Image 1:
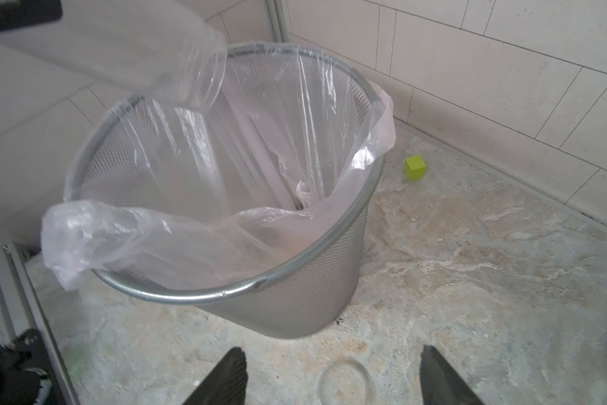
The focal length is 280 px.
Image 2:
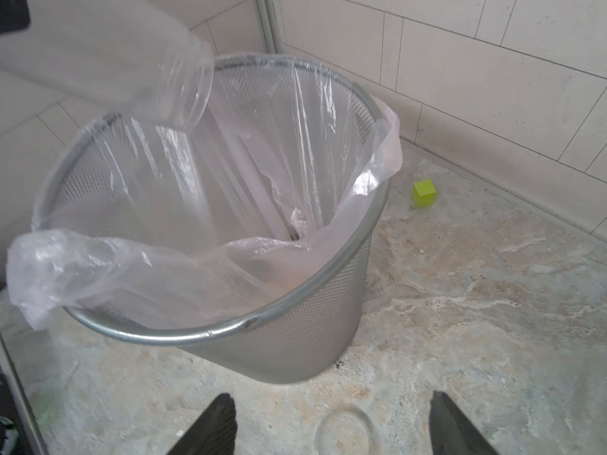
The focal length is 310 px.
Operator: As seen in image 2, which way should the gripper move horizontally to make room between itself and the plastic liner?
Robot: right
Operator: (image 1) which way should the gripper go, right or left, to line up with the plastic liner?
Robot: left
